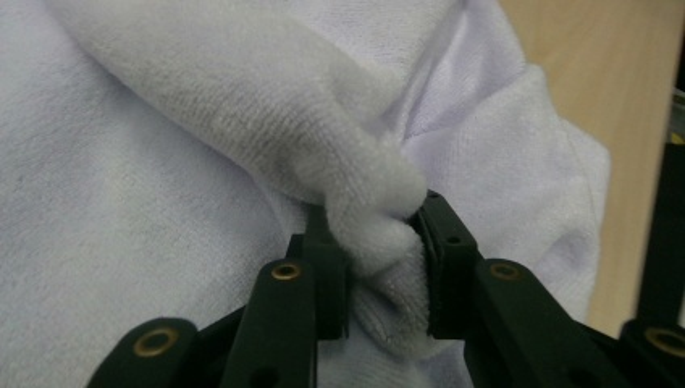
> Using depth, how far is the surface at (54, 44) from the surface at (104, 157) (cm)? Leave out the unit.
4.2
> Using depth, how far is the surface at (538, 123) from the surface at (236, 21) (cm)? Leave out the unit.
12.4
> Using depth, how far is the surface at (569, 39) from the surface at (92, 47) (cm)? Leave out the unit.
23.7
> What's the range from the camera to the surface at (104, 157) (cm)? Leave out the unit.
10.5
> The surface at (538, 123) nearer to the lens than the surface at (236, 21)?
no
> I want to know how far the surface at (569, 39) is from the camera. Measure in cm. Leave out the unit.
20.5
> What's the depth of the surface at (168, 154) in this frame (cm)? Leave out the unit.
11.1
